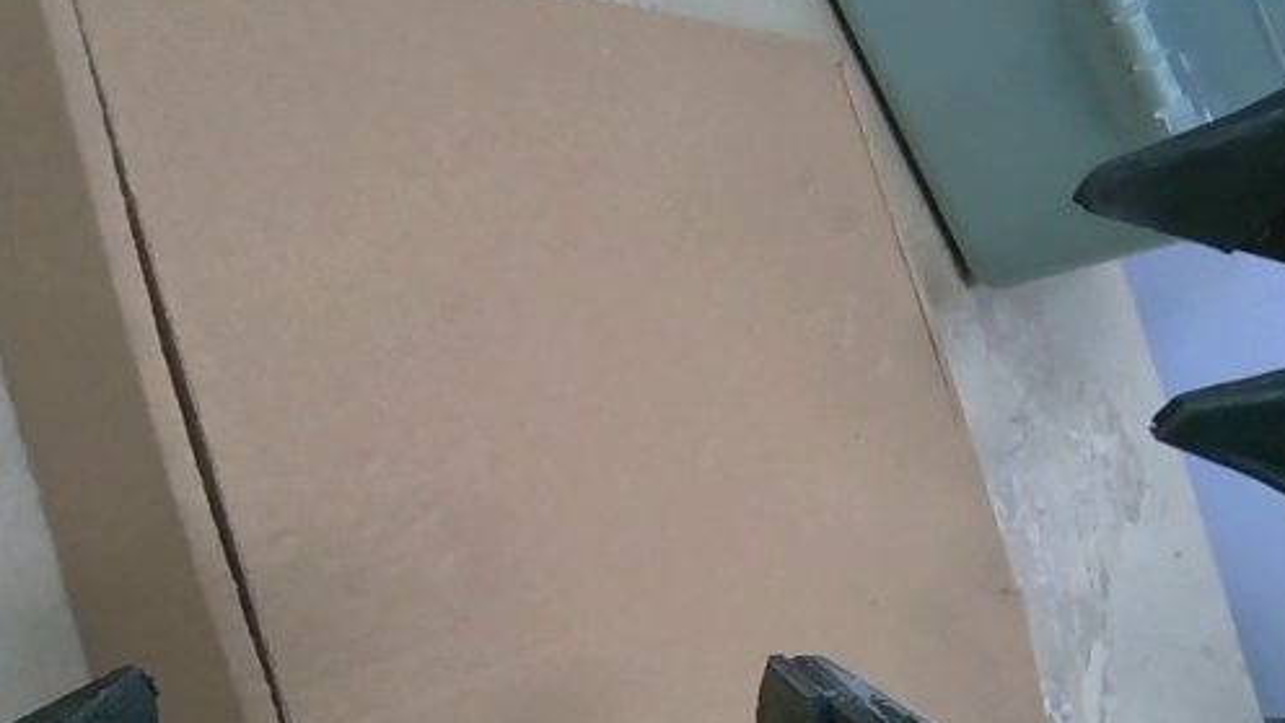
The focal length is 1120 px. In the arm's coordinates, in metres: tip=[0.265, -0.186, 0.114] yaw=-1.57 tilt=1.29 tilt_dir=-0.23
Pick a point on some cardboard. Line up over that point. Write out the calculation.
Cardboard: at (496, 434)
Where the gripper would land: (321, 716)
Gap right in the picture ≈ 0.033 m
Gap up in the picture ≈ 0.058 m
Picture right, in the arm's axes = (cos(yaw), sin(yaw)) = (cos(-1.57), sin(-1.57)) = (0.001, -1.000)
Picture up, in the arm's axes = (-sin(yaw), cos(yaw)) = (1.000, 0.001)
Move = gap right · picture right + gap up · picture up = 0.033 · (0.001, -1.000) + 0.058 · (1.000, 0.001) = (0.058, -0.033) m
Goal = tip + move = (0.265, -0.186) + (0.058, -0.033) = (0.323, -0.219) m
Distance to move = √(0.058² + (-0.033)²) = 0.067 m
Lined up to begin with (within 0.02 m)? 0.067 ≥ 0.02, so no
